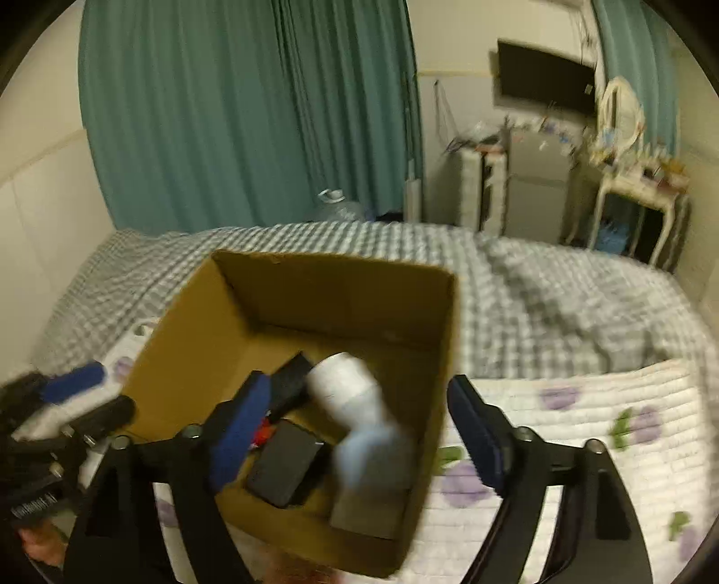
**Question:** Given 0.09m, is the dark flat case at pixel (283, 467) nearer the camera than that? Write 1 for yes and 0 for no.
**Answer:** 0

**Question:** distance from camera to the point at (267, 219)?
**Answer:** approx. 1.644m

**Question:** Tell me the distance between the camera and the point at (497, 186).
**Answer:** approx. 1.350m

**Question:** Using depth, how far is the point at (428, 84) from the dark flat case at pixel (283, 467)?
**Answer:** approx. 2.092m

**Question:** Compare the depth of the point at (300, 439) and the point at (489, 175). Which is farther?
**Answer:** the point at (489, 175)

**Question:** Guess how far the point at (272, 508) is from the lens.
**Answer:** approx. 0.171m

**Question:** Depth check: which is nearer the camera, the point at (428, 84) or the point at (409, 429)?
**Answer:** the point at (409, 429)

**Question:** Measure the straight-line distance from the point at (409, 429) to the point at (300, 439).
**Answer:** approx. 0.088m

